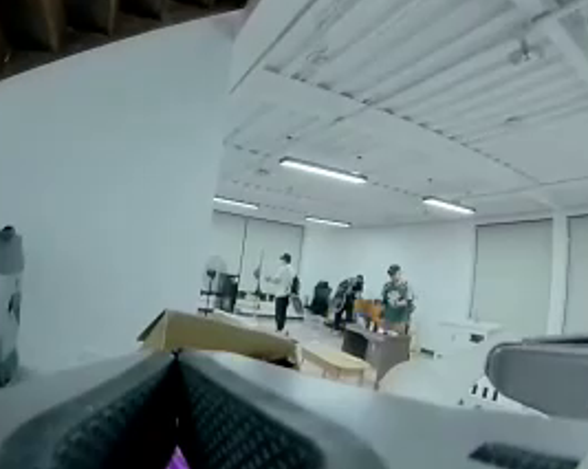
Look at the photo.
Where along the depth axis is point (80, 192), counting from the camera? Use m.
1.224
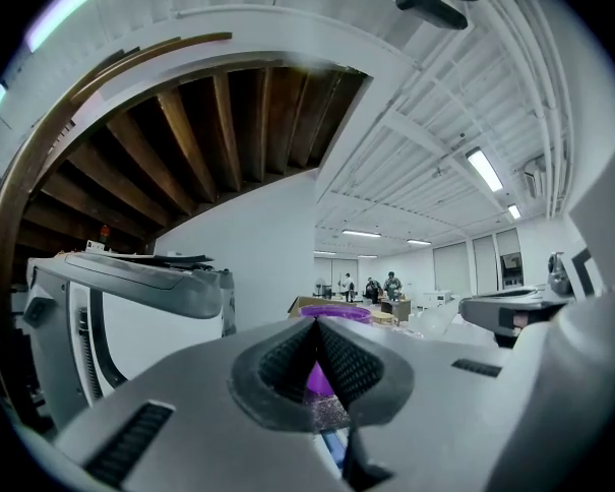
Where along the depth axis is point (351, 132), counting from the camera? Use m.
1.192
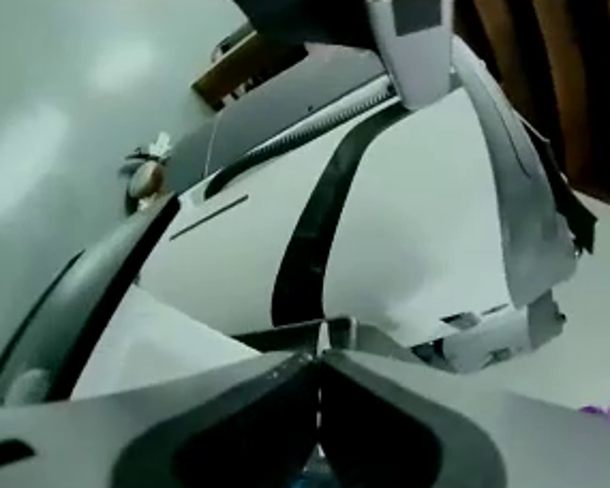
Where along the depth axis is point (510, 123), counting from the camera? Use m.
0.409
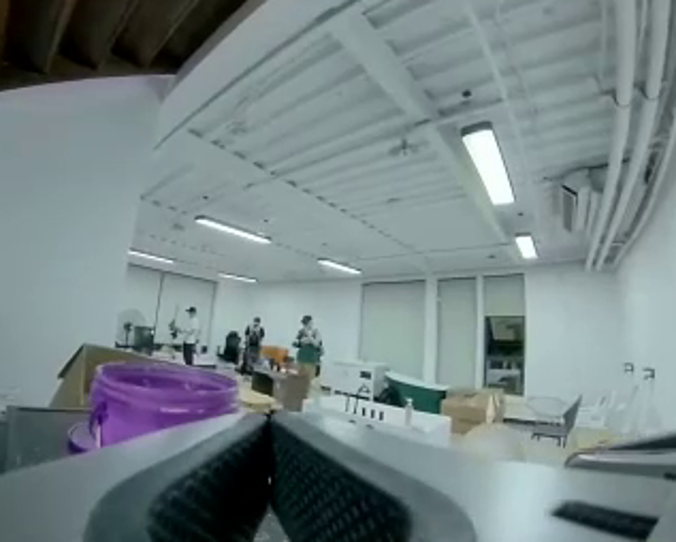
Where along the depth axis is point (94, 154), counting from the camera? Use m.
1.243
